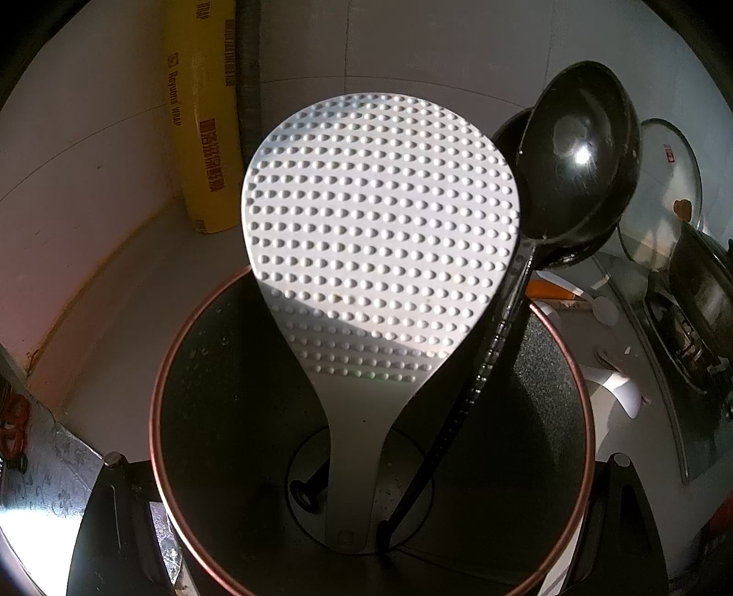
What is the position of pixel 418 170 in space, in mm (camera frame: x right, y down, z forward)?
(12, -38, 69)

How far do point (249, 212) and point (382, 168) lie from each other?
0.127 ft

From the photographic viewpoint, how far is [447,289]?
3.04 inches

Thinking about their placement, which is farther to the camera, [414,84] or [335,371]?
[414,84]

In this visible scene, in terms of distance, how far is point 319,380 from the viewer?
0.084 metres

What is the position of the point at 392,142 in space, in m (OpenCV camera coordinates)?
(0.005, -0.045, 0.066)

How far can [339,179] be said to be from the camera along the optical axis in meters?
0.070

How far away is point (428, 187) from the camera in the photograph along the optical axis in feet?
0.230

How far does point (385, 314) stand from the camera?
79mm

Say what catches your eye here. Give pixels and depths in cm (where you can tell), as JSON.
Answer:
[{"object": "black ladle", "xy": [577, 151]}, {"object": "white dimpled rice paddle", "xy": [380, 229], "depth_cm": 7.4}, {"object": "stove", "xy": [663, 386]}, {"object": "glass lid", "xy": [664, 184]}]

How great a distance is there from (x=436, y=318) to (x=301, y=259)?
0.041 meters

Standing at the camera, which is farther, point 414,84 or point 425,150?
point 414,84

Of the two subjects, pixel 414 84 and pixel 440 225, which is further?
pixel 414 84

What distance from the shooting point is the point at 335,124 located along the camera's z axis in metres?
0.066

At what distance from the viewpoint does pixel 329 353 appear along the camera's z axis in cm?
8.2

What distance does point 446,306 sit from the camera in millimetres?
78

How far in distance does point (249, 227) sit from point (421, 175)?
0.050 metres

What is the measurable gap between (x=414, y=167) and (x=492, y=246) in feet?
0.099
